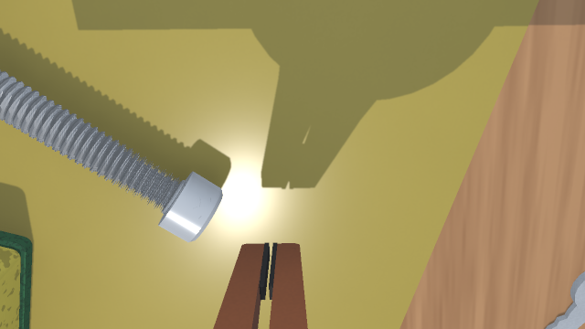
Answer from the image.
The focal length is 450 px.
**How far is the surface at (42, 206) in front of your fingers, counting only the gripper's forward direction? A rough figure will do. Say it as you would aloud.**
two centimetres

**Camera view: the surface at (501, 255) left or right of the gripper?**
right

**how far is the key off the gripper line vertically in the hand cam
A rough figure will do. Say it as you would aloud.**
down four centimetres

